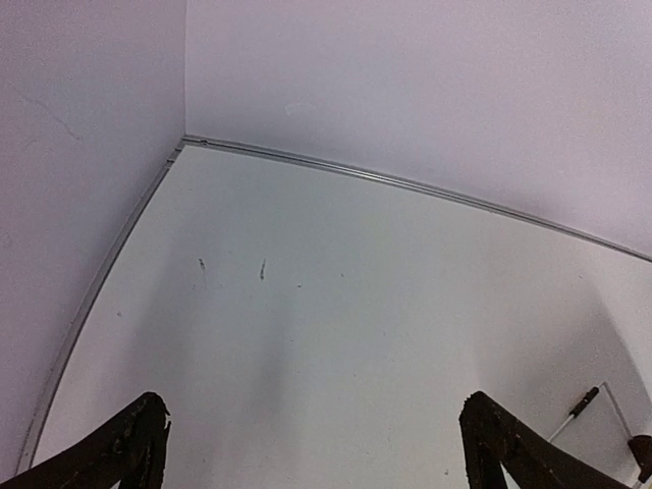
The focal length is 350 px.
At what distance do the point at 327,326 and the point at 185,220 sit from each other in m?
0.198

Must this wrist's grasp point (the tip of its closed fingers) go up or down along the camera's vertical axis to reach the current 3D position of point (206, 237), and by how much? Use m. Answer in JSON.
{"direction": "up", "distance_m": 0.052}

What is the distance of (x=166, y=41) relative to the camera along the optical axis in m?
0.358

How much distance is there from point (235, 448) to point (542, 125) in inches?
22.57

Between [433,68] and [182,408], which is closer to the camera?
[182,408]

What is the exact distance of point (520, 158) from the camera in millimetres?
491

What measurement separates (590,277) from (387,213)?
37.4cm

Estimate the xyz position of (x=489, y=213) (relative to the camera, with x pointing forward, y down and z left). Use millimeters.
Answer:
(504, -39, -273)

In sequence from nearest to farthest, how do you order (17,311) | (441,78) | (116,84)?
(17,311), (116,84), (441,78)

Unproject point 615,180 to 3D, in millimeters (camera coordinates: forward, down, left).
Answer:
(483, -109, -566)

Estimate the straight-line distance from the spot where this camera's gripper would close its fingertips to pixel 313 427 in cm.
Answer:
19.1

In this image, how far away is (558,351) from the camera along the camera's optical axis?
34.3cm

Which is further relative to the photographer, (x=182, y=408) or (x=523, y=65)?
(x=523, y=65)

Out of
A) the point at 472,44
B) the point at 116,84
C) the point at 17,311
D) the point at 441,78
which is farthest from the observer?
the point at 441,78

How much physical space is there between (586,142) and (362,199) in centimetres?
40.4

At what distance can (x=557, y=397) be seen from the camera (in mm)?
300

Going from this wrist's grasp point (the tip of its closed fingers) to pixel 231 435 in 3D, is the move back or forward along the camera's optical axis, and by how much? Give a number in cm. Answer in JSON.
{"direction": "forward", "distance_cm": 14.4}

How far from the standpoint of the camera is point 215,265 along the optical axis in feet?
1.133

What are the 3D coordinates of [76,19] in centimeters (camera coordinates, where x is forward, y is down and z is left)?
(18.9, -17.2, 18.9)

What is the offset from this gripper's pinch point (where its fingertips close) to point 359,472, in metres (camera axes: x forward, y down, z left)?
(0.140, 0.135, -0.033)

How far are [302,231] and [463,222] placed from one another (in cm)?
24.0

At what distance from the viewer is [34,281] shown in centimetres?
21.8

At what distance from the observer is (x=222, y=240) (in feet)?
1.210

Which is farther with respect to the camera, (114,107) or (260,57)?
(260,57)

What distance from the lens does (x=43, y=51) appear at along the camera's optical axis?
168 millimetres

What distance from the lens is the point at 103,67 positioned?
25.1 centimetres

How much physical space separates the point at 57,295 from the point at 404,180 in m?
0.498
